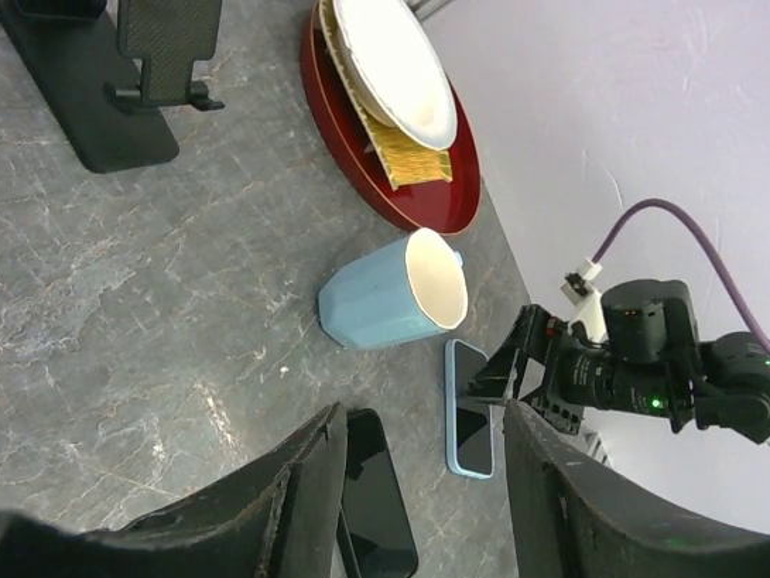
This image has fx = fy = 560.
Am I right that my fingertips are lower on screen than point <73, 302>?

Yes.

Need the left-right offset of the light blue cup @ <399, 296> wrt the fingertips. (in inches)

From here, 0.8in left.

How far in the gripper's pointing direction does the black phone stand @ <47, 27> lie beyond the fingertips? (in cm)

About 28.5cm.

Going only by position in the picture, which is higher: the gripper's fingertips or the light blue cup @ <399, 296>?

The light blue cup @ <399, 296> is higher in the picture.

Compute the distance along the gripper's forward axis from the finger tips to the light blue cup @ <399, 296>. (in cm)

About 20.7cm, forward only.

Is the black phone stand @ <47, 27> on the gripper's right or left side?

Left, no doubt.

